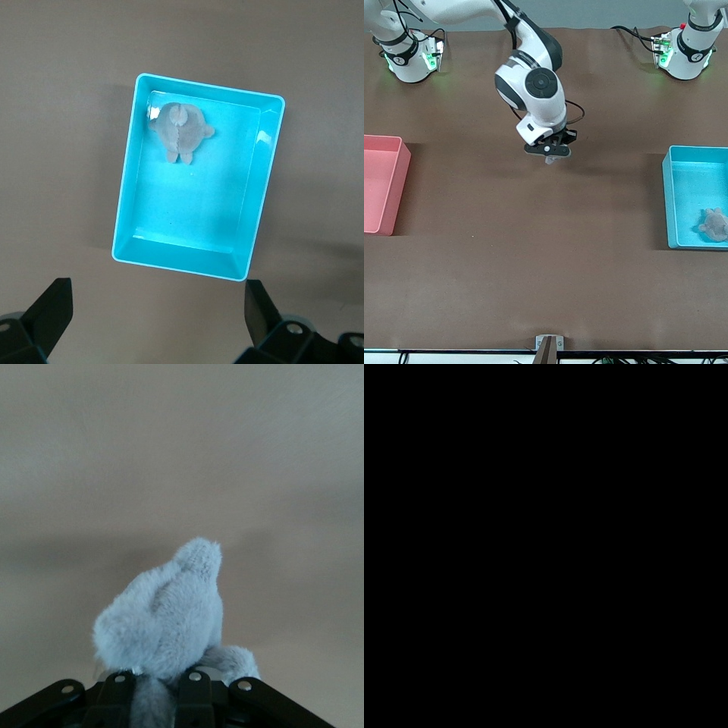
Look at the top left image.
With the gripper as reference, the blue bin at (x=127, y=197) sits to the left.
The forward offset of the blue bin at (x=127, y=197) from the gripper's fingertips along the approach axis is 38.4cm.
